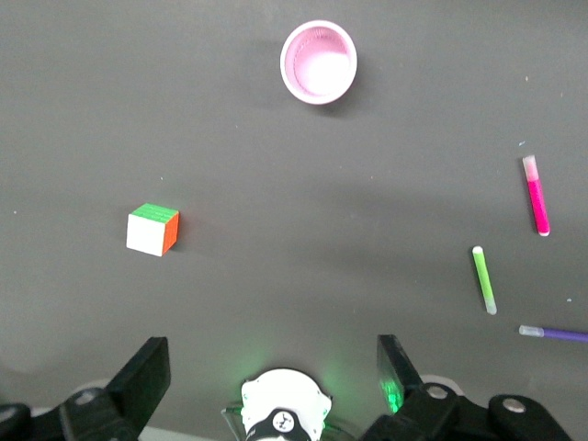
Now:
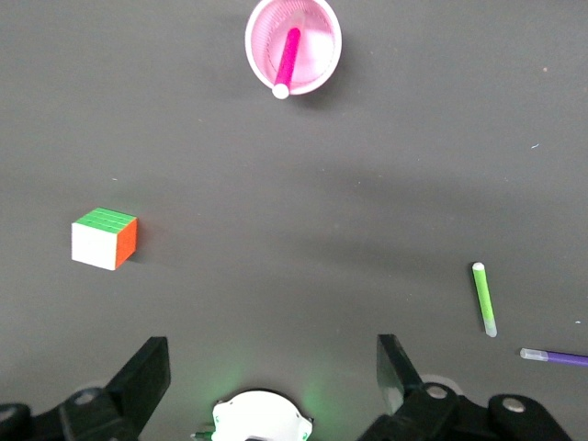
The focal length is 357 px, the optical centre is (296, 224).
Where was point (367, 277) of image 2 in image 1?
[379, 261]
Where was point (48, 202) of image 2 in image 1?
[103, 199]
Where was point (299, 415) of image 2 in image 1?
[319, 392]
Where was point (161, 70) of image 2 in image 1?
[204, 85]
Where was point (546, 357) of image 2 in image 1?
[542, 333]
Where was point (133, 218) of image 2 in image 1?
[176, 211]
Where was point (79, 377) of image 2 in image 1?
[122, 358]
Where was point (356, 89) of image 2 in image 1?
[367, 98]
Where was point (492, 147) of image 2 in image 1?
[485, 145]
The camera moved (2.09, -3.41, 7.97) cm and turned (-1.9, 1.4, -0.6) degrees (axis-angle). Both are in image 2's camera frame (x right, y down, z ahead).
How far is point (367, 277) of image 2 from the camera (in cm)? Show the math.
Match in image 1: (379, 261)
Lens distortion: small
Without the rotation = (379, 261) rotated by (1.9, -1.4, 0.6) degrees = (369, 250)
Shift in y = 250 − 277 = -27 px
Pixels from centre = 250 − 224 = 26 px
Depth = (focal length × move down − pixels from centre × move ahead) / shift = (357 × (-3.41) − 26 × 7.97) / (-27) = (-1217.37 − 207.22) / (-27) = -1424.59 / (-27) = 52.8 cm
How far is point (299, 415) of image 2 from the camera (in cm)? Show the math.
Match in image 1: (319, 392)
Lens distortion: small
Without the rotation = (319, 392) rotated by (1.9, -1.4, 0.6) degrees = (308, 378)
Shift in y = 378 − 415 = -37 px
Pixels from centre = 378 − 224 = 154 px
Depth = (focal length × move down − pixels from centre × move ahead) / shift = (357 × (-3.41) − 154 × 7.97) / (-37) = (-1217.37 − 1227.38) / (-37) = -2444.75 / (-37) = 66.1 cm
